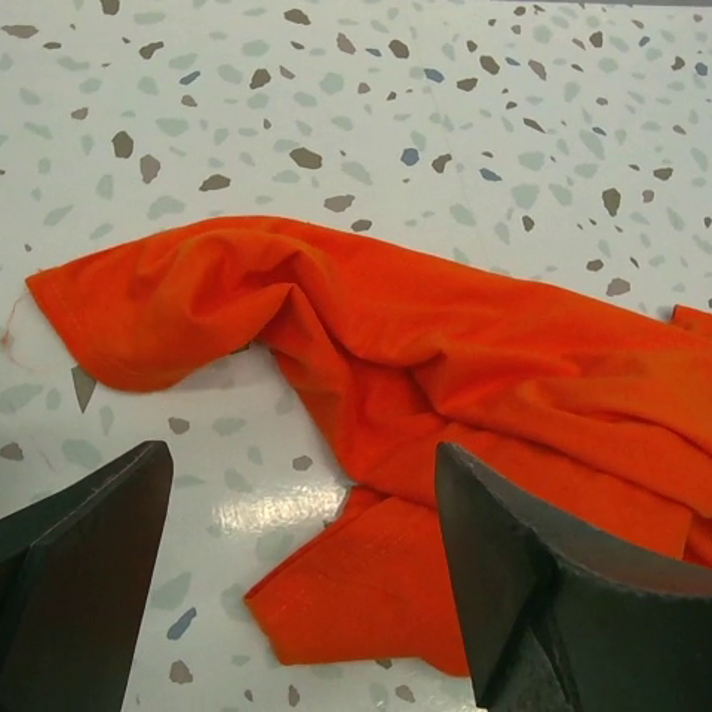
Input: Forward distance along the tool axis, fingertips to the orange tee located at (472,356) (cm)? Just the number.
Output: 12
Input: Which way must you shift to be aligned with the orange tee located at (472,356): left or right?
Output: right
